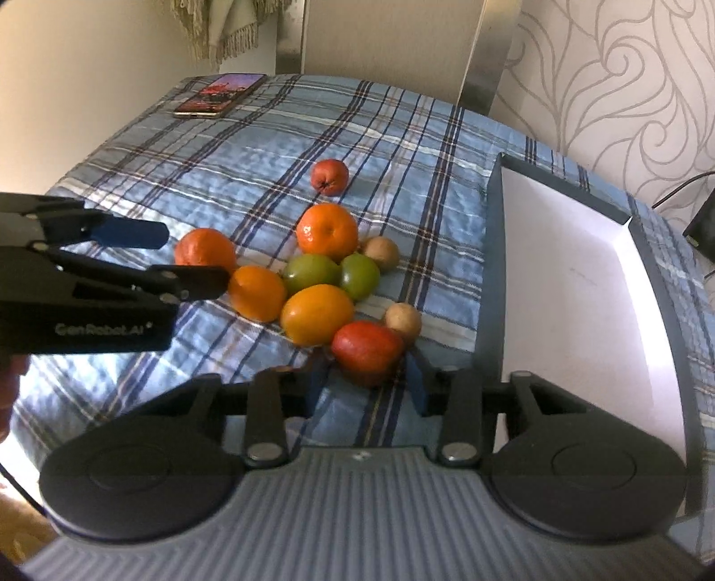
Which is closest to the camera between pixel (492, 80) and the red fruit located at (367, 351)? The red fruit located at (367, 351).
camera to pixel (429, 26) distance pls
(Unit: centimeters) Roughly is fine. Around 40 centimeters.
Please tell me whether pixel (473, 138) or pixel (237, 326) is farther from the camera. Pixel (473, 138).
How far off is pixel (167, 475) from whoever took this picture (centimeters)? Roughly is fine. Around 4 centimeters.
